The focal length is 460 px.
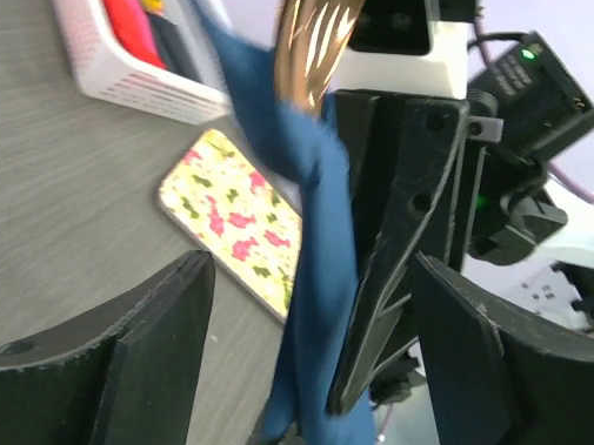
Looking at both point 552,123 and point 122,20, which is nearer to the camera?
point 552,123

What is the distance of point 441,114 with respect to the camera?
17.4cm

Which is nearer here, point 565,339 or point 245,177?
point 565,339

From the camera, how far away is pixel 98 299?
0.443 meters

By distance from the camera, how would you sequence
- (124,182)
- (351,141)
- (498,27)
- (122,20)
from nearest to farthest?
(351,141) < (124,182) < (122,20) < (498,27)

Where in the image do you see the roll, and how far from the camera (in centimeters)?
(321, 309), 13.1 centimeters

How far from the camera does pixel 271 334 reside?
61.1 centimetres

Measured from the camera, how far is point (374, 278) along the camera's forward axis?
0.548ft

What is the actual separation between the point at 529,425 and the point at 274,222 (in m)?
0.679

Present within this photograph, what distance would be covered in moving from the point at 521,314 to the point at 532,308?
0.459 meters

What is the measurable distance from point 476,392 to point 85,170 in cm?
49.9

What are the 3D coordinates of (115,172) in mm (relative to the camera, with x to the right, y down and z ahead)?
(-206, -58, 536)

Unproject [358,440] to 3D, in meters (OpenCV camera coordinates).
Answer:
(0.023, 0.082, 0.174)

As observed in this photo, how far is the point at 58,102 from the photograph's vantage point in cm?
52.0

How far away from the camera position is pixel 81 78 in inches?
21.21

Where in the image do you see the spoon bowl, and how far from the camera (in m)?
(327, 4), 0.095 m

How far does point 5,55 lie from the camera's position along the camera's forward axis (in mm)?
495

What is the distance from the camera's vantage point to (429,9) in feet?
0.576

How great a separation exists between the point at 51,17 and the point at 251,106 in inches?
23.88
